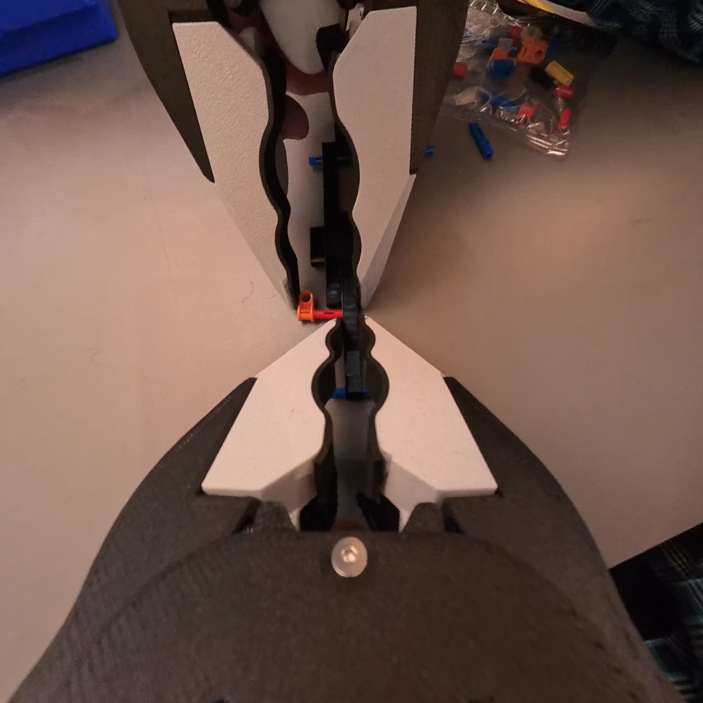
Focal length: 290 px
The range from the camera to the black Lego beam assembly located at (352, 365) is 14.2 centimetres.
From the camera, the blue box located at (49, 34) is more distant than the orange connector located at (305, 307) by 4.3 centimetres.
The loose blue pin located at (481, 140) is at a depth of 16.9 centimetres.
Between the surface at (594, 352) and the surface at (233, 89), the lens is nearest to the surface at (233, 89).
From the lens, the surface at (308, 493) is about 7.2 centimetres away.
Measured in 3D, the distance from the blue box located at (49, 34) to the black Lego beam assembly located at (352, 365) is 29.6 centimetres.
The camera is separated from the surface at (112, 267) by 17.0 centimetres.
